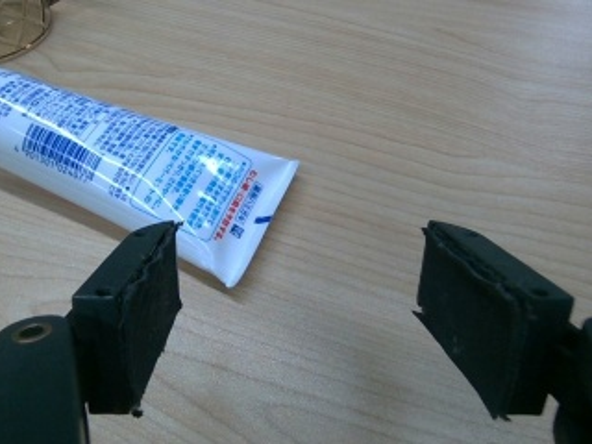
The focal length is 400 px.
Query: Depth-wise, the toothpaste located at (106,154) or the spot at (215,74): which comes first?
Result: the toothpaste located at (106,154)
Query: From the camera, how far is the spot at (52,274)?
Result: 14.5 cm
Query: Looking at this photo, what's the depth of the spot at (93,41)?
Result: 22.8 cm
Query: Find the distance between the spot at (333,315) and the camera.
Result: 14.1 cm
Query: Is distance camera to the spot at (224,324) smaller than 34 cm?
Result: yes
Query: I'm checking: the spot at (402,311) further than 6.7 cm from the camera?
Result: yes
